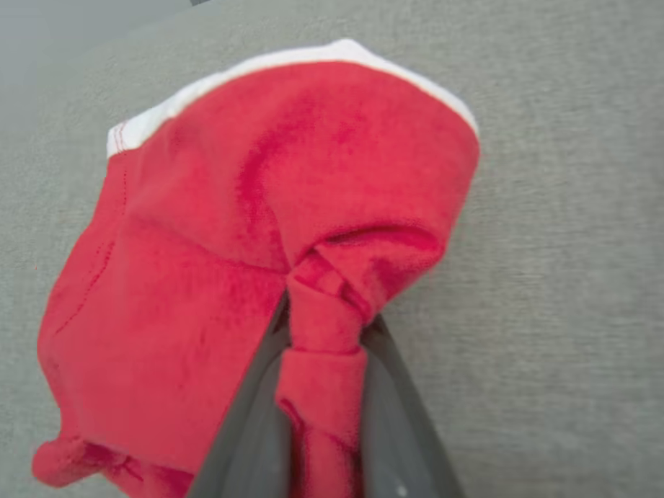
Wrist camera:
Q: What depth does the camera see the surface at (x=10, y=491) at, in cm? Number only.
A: 15.2
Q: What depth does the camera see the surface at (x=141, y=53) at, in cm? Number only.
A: 24.7
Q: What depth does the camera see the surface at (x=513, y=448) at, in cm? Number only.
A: 10.8
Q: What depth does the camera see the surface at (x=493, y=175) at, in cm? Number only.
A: 13.8
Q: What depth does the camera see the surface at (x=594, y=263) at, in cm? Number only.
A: 11.8
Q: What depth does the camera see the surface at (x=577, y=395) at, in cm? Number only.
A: 10.8
